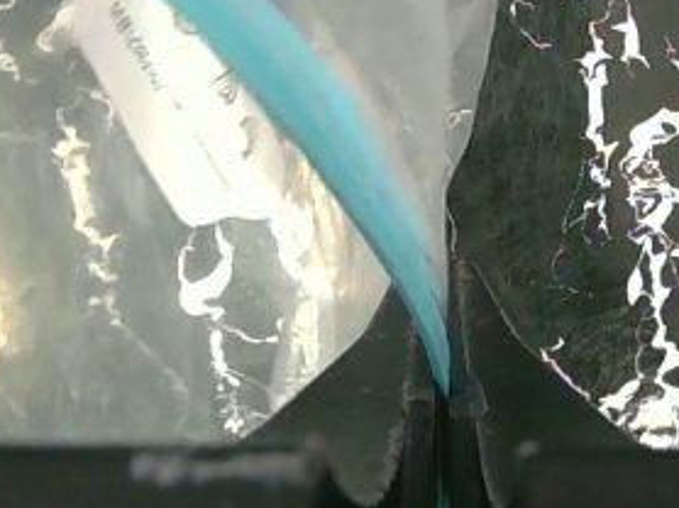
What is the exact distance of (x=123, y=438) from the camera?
39.8 centimetres

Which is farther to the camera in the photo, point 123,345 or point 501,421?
point 123,345

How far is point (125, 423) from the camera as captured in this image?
391mm

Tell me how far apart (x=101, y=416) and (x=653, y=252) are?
0.228 metres

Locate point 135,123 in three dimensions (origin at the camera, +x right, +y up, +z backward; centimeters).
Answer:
(-7.0, 4.6, -34.0)

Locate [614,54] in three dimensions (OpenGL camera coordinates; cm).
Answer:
(10.3, 7.4, -34.6)

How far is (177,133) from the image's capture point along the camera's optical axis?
34.2 cm

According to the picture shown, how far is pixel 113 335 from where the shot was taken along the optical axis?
0.374 metres

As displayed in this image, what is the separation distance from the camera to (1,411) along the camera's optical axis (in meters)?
0.384

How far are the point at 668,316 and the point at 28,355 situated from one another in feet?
0.839

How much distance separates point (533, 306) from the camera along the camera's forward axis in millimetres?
389

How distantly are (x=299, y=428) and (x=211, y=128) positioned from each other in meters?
0.266

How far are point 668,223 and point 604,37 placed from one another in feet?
0.281

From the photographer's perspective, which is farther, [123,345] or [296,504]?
[123,345]

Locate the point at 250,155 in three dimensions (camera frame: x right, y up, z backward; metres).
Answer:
(-0.032, 0.036, -0.348)

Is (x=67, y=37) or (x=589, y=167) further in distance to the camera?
(x=589, y=167)

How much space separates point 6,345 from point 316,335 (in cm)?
11.4

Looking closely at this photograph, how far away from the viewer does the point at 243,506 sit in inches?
1.36

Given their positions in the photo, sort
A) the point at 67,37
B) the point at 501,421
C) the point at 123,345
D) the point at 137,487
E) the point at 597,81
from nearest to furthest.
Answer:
the point at 137,487 < the point at 501,421 < the point at 67,37 < the point at 597,81 < the point at 123,345

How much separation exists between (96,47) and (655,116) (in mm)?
207

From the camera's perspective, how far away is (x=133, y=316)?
1.220ft

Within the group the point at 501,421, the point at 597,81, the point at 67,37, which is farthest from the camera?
the point at 597,81

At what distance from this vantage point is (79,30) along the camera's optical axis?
12.80 inches
